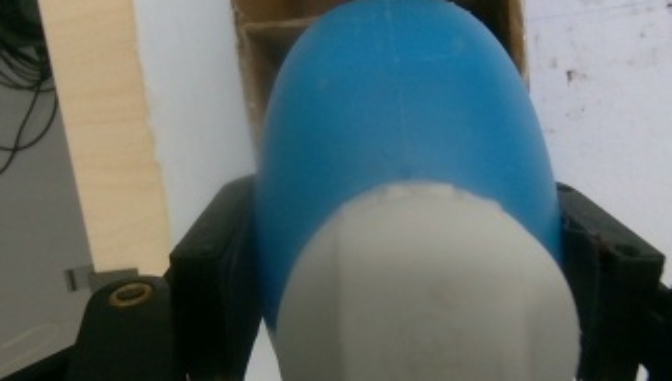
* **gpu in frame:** false
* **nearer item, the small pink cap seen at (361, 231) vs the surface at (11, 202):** not visible
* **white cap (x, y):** (423, 312)
